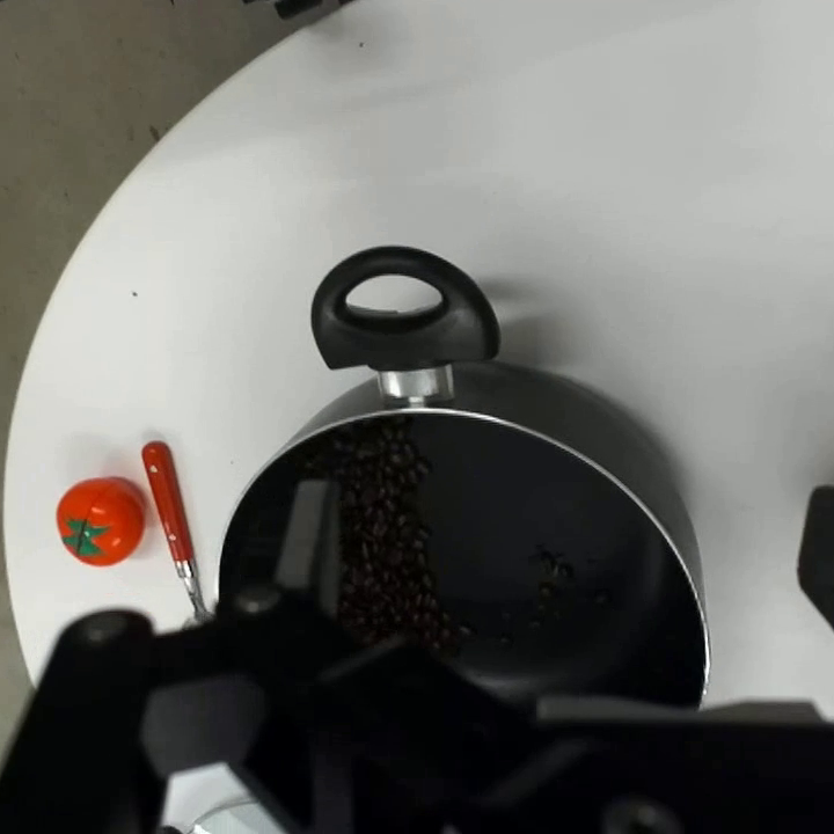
Give the true size of the handle at (434, 337) along its longest axis. (in m) Roughly is fine. Answer in JSON.
Answer: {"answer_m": 0.08}
What's the depth of the wide black pot at (548, 484) in this frame in m? Roughly is fine. Answer in JSON.
Answer: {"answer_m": 0.50}
Do you know how wide the handle at (434, 337) is in m? Roughly is fine. Answer in JSON.
Answer: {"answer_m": 0.05}
What's the z-distance of the handle at (434, 337) from the camera in m? Roughly is fine. Answer in JSON.
Answer: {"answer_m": 0.37}
